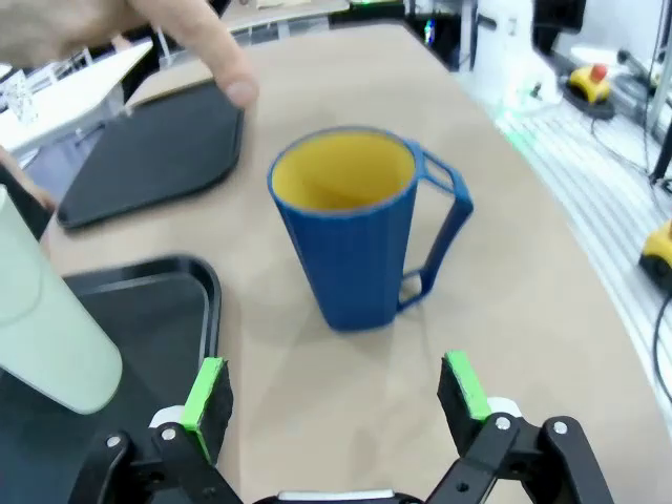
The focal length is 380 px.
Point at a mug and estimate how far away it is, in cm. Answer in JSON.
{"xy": [343, 183], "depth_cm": 23.7}
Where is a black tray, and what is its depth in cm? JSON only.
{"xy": [166, 152], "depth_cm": 46.1}
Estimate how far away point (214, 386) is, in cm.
11.9
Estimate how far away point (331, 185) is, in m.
0.24
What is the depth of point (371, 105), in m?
0.47
